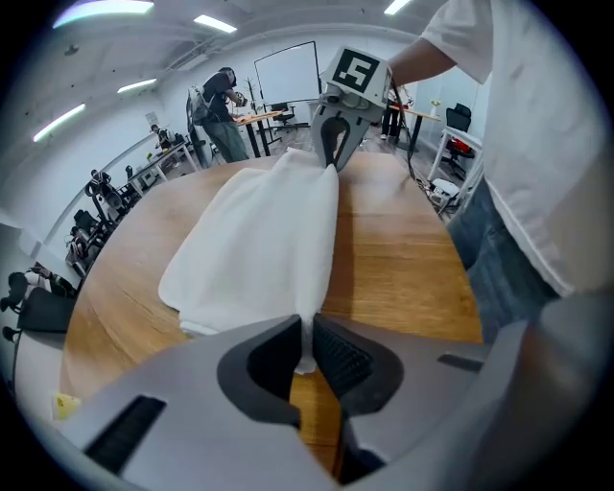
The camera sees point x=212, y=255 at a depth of 16cm.
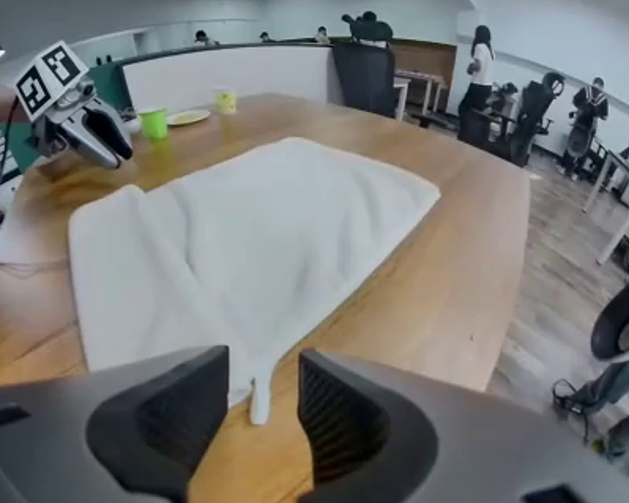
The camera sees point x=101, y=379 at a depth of 6cm.
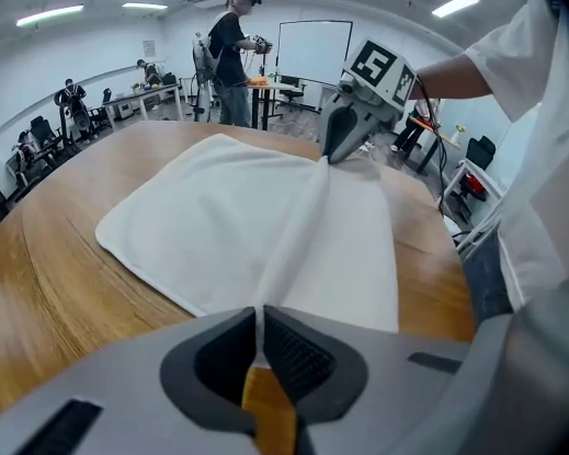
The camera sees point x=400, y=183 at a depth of 34cm.
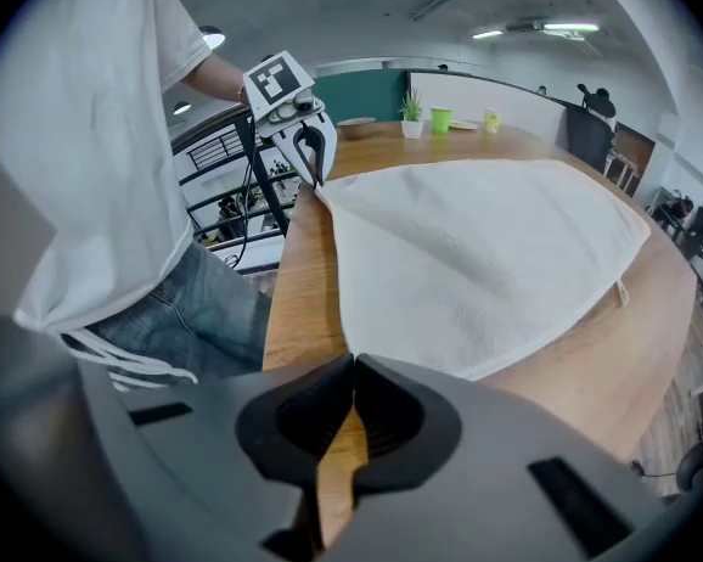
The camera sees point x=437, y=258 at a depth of 16cm.
